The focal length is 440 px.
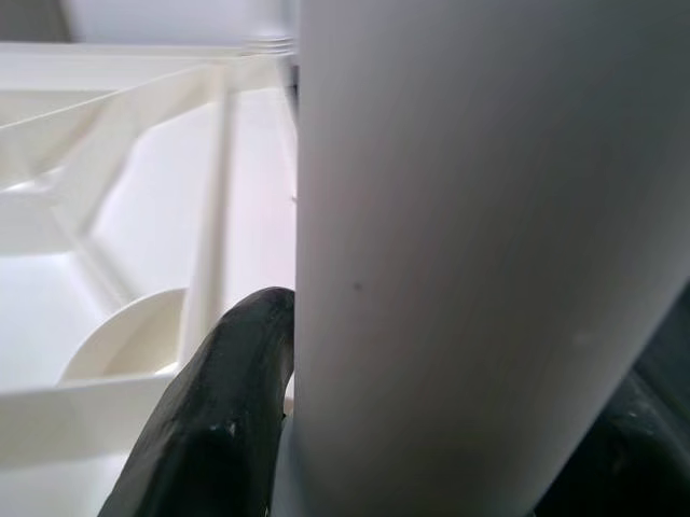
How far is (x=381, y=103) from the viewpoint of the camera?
0.050m

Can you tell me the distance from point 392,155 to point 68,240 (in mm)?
225

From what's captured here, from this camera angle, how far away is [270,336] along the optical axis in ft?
0.229

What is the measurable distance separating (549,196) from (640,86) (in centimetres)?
1.4

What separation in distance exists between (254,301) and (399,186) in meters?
0.037

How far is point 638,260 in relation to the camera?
0.056 m

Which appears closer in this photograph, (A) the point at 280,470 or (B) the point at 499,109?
(B) the point at 499,109

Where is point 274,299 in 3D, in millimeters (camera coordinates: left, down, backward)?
(12, 8, -77)

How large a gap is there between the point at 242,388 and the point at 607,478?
50mm

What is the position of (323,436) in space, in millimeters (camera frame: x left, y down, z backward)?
(3, 27, -64)

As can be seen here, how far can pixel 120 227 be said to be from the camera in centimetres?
23.9

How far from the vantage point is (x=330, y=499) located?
0.065 m

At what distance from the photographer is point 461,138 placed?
4.9cm

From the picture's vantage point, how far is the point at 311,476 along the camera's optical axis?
2.59 inches

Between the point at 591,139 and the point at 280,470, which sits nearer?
the point at 591,139

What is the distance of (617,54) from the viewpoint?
0.044 metres
